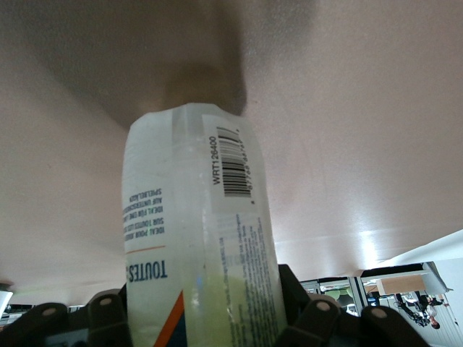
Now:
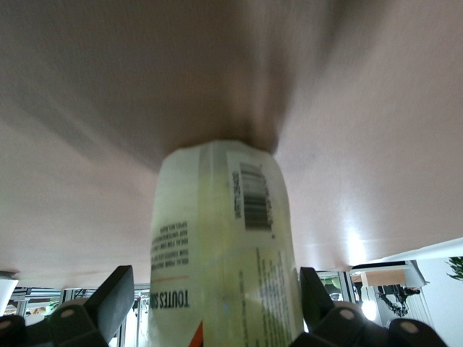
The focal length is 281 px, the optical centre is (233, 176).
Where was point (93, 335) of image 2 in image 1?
on the gripper
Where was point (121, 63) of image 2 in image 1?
out of view
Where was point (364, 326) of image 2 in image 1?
on the gripper
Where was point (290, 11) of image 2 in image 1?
out of view
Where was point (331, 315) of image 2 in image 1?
on the gripper
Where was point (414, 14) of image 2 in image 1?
out of view
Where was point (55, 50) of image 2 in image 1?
out of view
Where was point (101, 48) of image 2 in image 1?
out of view
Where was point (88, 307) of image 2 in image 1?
on the gripper
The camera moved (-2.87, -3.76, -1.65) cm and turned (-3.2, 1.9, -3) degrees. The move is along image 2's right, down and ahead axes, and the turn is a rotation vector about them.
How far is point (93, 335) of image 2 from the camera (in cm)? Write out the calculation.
Match in image 1: it moves with the camera, so can't triangulate
Depth by eye: about 8.5 cm
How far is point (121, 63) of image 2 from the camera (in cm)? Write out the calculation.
Match in image 1: out of view, so can't triangulate
Depth by eye: about 9.1 cm
